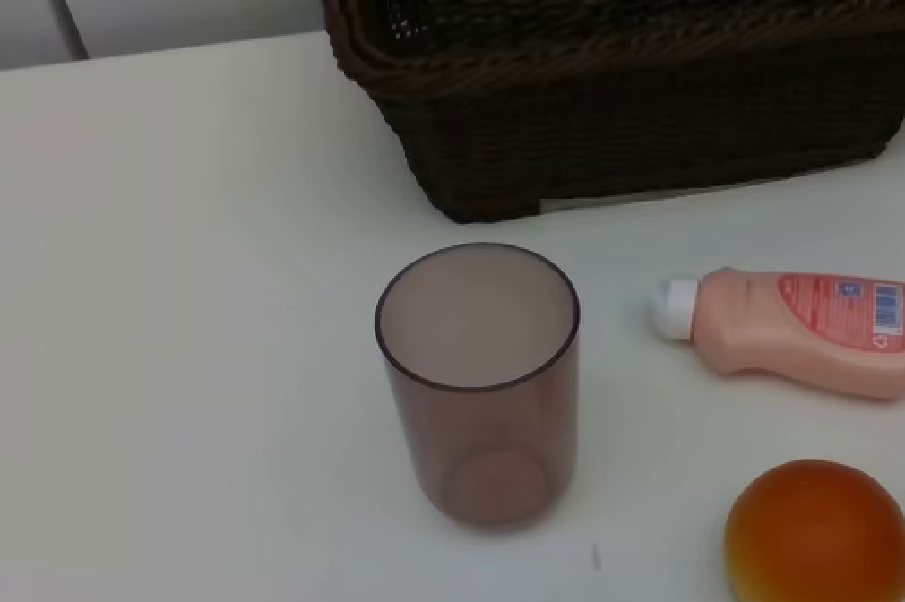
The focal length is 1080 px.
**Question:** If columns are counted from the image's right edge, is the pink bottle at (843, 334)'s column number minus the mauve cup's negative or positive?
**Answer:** negative

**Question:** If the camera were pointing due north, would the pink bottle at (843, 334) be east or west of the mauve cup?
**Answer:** east

